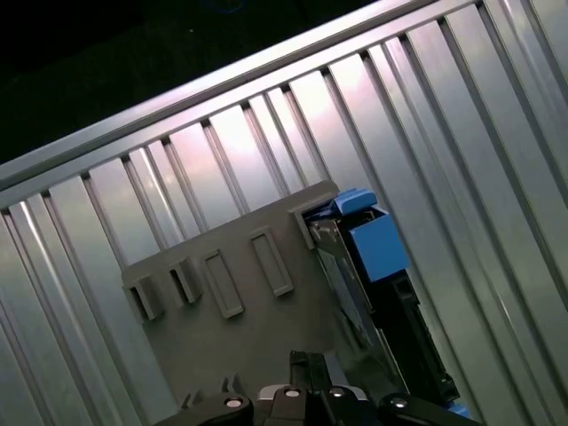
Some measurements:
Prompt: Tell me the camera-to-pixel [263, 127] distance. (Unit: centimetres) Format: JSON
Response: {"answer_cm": 31.9}

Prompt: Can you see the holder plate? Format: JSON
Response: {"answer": true}

